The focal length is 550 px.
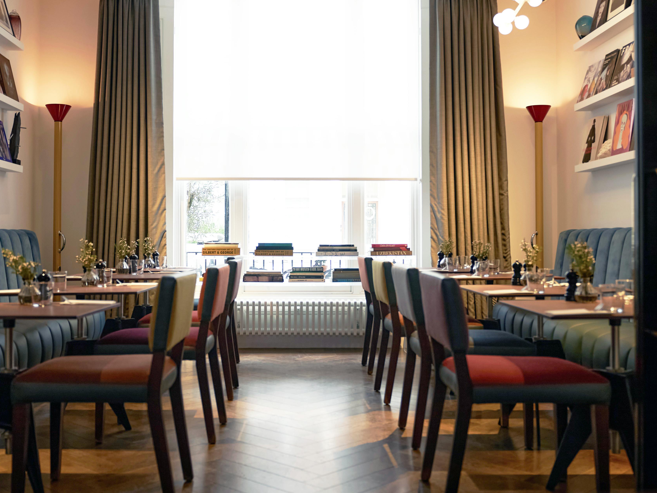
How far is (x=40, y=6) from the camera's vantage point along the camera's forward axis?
17.5 ft

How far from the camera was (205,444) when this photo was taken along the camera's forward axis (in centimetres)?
273

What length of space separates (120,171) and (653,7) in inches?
179

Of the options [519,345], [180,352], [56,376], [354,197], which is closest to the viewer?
[56,376]

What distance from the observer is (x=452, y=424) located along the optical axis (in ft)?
10.2

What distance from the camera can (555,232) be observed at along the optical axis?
548cm

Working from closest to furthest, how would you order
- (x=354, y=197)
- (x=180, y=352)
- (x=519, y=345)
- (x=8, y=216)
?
(x=180, y=352)
(x=519, y=345)
(x=8, y=216)
(x=354, y=197)

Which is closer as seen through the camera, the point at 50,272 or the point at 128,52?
the point at 50,272

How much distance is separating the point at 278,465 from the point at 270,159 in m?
3.51

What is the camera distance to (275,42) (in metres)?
5.46

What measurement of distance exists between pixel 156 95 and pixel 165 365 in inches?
148

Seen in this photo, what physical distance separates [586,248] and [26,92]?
4.98 meters

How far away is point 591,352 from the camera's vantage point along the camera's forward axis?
302 centimetres

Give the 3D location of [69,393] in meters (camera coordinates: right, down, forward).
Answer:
(-0.93, 0.53, 1.94)

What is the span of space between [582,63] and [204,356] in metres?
4.35

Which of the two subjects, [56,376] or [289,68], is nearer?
[56,376]

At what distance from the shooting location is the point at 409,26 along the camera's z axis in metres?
5.56

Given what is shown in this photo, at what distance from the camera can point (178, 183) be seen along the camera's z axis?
5.59 metres

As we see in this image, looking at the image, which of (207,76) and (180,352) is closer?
(180,352)

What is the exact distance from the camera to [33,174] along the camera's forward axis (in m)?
5.24

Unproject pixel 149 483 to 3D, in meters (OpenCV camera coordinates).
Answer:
(-0.74, 0.99, 2.26)

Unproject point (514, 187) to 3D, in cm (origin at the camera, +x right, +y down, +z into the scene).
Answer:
(185, -58, 551)

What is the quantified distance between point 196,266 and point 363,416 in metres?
2.99
